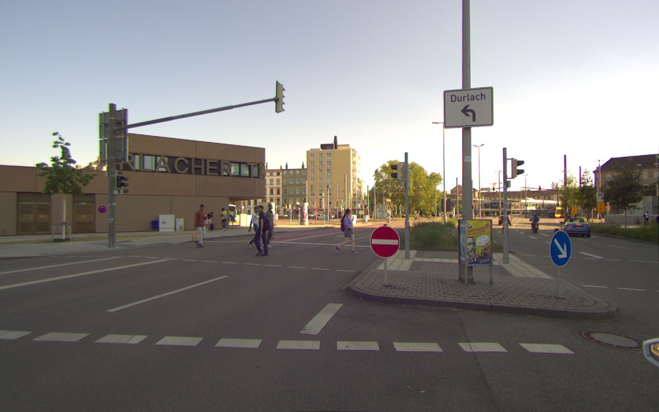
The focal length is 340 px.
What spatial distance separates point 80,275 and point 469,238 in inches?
336

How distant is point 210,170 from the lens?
99.6 feet

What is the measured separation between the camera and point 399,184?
1141 centimetres

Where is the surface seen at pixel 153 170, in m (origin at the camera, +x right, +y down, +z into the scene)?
(-14.57, -2.96, 27.58)

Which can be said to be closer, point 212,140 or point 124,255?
point 124,255

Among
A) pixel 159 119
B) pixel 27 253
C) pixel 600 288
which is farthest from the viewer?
pixel 159 119

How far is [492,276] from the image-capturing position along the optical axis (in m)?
7.45

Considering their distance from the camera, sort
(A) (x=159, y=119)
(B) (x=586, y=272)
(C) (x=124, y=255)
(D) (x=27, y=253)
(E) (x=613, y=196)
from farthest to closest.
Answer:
(E) (x=613, y=196)
(A) (x=159, y=119)
(D) (x=27, y=253)
(C) (x=124, y=255)
(B) (x=586, y=272)

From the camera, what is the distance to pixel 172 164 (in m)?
28.5

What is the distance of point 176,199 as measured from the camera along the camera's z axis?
93.5 feet

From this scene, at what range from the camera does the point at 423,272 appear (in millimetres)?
7813

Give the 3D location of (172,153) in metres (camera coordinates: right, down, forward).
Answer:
(-13.39, -4.39, 28.36)

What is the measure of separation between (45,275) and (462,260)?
8.97 m

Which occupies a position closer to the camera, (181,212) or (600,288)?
(600,288)

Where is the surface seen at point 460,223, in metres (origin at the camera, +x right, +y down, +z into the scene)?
(2.66, 0.30, 6.99)

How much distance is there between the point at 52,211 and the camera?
2394 centimetres

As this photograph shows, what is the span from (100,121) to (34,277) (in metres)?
10.8

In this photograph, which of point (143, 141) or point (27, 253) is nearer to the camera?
point (27, 253)

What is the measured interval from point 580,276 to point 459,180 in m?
4.29

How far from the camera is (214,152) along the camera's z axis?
3032 centimetres

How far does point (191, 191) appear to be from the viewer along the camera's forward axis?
29.2 meters

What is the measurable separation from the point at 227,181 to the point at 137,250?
1829cm

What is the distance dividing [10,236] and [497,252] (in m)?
28.0
